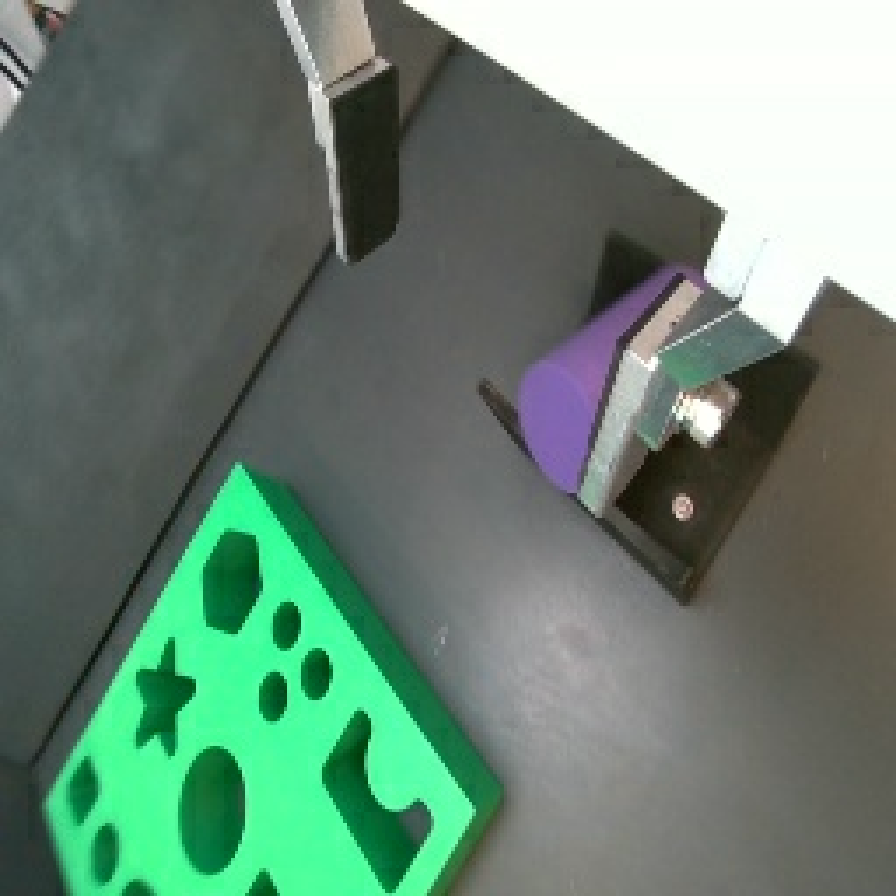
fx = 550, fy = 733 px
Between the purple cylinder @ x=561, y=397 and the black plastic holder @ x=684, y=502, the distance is 3.9 in.
